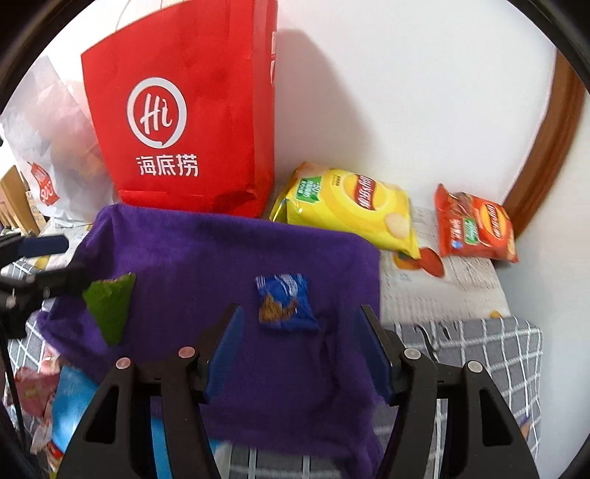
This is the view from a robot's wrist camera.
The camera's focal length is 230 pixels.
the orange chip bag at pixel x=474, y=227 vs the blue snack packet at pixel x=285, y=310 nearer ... blue snack packet
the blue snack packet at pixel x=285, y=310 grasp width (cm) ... 4.3
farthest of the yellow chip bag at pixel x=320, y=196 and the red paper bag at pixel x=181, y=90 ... yellow chip bag
